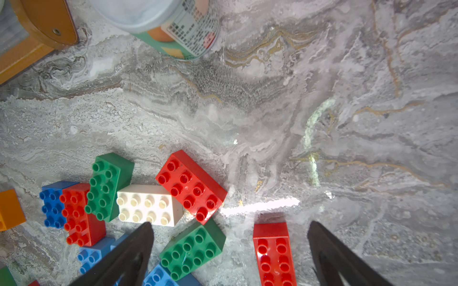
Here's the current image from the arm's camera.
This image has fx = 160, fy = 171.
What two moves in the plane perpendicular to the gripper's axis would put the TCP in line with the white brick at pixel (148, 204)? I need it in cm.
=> It's 8.1 cm left and 3.8 cm down.
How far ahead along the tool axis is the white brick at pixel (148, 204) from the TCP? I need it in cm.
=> Approximately 5.4 cm.
